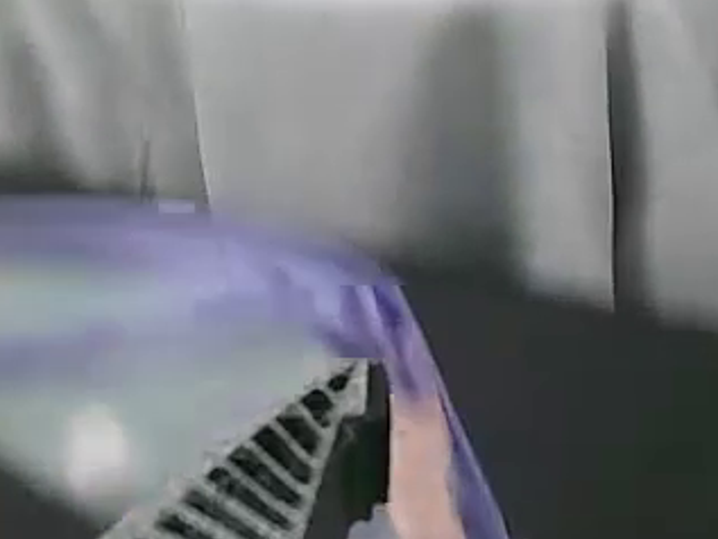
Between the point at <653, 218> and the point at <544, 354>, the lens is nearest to the point at <544, 354>.
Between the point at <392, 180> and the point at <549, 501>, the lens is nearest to the point at <549, 501>.
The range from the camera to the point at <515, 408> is 16.1 inches.
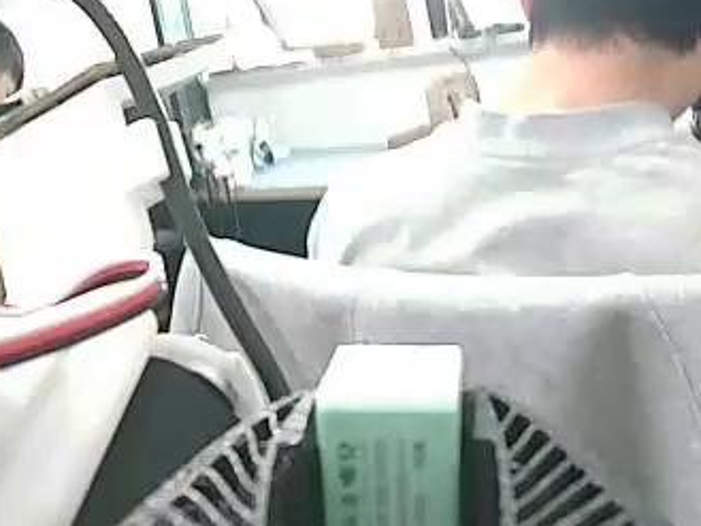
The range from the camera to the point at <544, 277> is 24.0 inches.
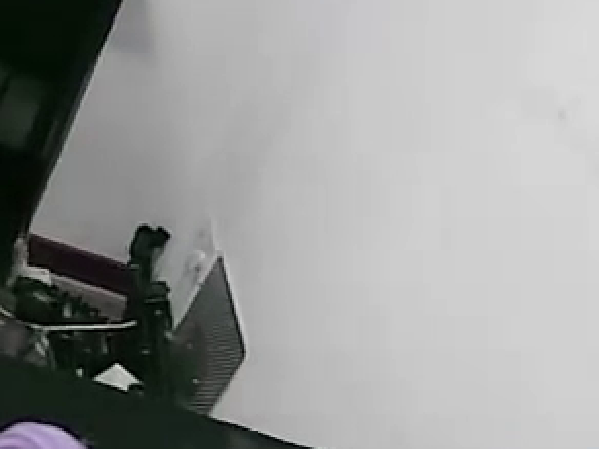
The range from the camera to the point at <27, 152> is 57.6 inches.
